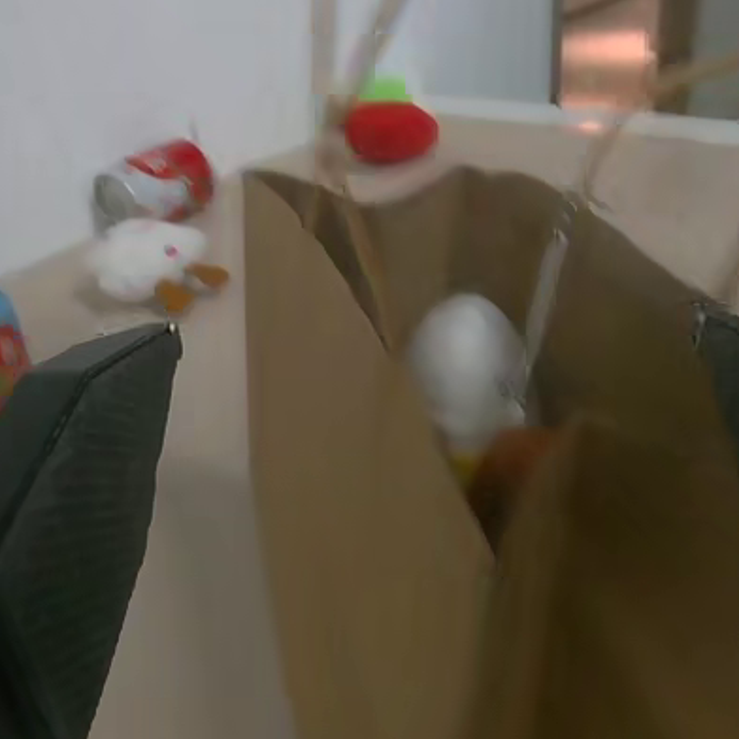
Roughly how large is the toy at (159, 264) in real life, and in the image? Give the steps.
Physical span ≈ 9.1 cm
Edges: (92, 247), (225, 282)
Span in the image = √((225 − 92)² + (282 − 247)²) = 138 px
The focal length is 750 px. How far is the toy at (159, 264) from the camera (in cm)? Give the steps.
Depth = focal length × physical span ÷ span in the image = 750 × 9.1 ÷ 138 = 49.5 cm
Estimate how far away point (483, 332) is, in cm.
26.3
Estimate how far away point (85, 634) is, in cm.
6.8
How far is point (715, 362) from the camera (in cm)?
9.9
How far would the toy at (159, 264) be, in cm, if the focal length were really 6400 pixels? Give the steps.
Depth = focal length × physical span ÷ span in the image = 6400 × 9.1 ÷ 138 = 422.0 cm
